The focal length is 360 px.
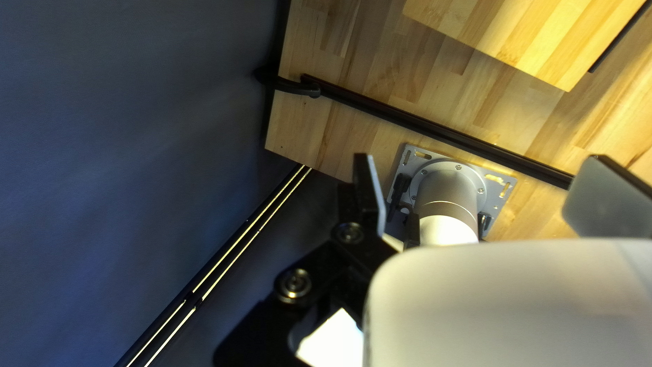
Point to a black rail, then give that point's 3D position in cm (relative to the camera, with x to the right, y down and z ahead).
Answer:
[433, 130], at (18.0, -7.1, 57.3)

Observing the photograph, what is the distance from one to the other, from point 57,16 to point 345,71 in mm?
400

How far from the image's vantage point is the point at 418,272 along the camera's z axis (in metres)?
0.072

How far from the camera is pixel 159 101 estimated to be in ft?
1.374

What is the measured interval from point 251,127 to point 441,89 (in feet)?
1.129

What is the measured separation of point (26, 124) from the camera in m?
0.285

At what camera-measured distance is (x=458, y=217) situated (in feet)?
1.514

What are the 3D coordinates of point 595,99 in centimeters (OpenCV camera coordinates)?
(38.0, -10.5, 49.6)

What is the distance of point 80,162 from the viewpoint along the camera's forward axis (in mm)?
347

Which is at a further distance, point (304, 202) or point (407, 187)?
point (304, 202)

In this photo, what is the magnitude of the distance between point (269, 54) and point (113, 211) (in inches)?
14.27

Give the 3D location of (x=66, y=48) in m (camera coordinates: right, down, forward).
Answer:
(-0.208, -0.103, 0.291)

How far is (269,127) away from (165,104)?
277 millimetres

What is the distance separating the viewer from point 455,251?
7.6 cm

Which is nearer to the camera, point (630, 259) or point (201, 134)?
point (630, 259)

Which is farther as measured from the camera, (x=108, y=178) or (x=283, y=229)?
(x=283, y=229)

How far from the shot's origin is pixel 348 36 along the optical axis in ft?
1.847

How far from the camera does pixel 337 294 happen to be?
0.330 ft
